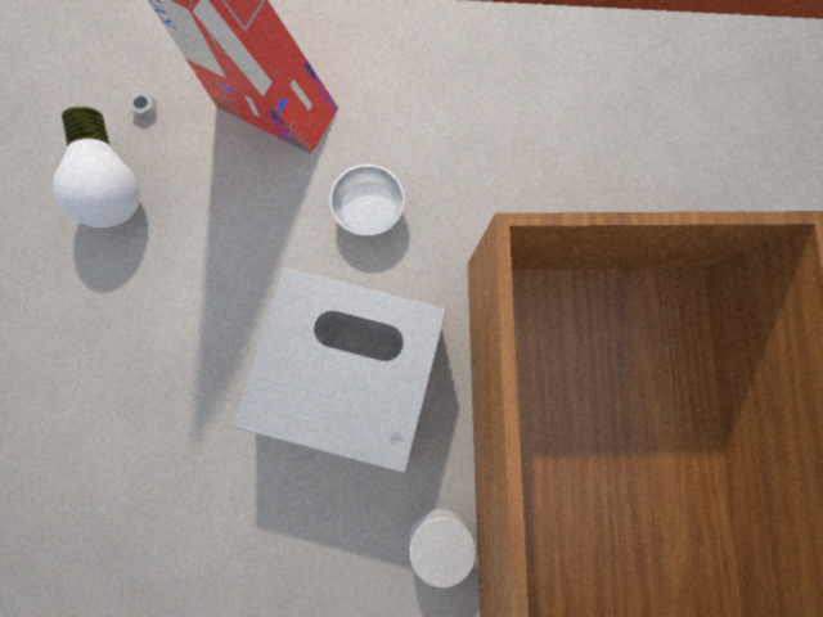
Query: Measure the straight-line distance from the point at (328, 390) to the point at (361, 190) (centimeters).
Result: 15.2 centimeters
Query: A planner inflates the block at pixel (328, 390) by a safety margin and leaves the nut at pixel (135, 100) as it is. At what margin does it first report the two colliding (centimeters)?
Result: 17.0 centimeters
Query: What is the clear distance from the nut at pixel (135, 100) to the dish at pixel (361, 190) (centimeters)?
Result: 15.1 centimeters
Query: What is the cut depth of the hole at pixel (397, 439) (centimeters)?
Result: 0.4 centimeters
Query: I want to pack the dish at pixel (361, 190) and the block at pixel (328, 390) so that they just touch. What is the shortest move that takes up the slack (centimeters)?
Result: 4.0 centimeters
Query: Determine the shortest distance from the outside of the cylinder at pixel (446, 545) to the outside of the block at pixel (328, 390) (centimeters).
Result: 3.6 centimeters
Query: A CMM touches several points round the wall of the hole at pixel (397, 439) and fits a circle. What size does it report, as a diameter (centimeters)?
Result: 0.8 centimeters
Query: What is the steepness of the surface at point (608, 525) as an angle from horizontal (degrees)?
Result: 0 degrees
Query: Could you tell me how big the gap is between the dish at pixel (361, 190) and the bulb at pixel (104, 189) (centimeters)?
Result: 13.1 centimeters
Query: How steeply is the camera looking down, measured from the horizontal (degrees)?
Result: 81 degrees
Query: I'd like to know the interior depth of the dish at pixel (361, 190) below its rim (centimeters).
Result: 1.5 centimeters
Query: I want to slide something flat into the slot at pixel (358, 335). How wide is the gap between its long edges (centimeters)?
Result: 2.3 centimeters
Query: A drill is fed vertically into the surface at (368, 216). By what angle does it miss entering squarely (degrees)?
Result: 0 degrees
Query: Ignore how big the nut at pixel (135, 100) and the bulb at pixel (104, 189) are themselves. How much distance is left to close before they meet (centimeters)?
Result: 2.0 centimeters
